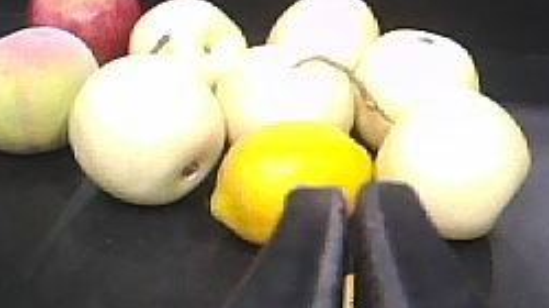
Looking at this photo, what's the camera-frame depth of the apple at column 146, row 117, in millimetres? about 590 millimetres
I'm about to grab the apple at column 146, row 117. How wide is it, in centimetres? about 8 centimetres
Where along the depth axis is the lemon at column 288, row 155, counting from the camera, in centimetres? about 57 centimetres
